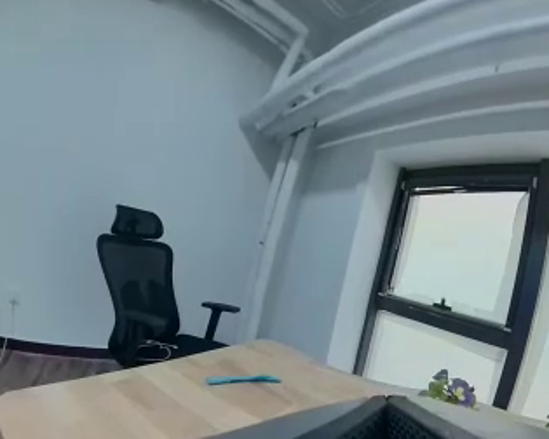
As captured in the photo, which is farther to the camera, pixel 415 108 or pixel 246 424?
pixel 415 108

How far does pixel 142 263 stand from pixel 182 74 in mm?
1400

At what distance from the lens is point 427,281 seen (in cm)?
125.5

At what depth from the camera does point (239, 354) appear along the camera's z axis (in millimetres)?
723

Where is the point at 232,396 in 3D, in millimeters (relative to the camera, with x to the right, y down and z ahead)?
(-110, 352, 491)

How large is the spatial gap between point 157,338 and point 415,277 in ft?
5.127

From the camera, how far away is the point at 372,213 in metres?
1.493

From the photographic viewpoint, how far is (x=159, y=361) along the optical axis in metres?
1.216

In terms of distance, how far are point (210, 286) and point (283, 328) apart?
0.684 metres

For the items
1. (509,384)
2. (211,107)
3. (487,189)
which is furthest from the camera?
(211,107)

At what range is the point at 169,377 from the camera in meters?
0.531

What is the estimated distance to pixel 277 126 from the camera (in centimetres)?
208.5

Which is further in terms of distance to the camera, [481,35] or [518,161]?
[518,161]

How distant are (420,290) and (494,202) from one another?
2.107 feet

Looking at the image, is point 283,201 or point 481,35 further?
point 283,201

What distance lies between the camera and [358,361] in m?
1.436

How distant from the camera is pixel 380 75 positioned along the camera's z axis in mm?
1158

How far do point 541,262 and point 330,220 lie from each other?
1233mm

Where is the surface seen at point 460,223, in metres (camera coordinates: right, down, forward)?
(0.980, -0.012, 1.176)

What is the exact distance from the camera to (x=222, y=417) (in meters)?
0.412

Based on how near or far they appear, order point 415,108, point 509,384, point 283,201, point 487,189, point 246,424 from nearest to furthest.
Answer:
1. point 246,424
2. point 509,384
3. point 487,189
4. point 415,108
5. point 283,201

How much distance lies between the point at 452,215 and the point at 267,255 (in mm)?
1240

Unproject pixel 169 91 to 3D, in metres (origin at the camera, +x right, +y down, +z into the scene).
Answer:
(-0.801, -0.935, 2.000)
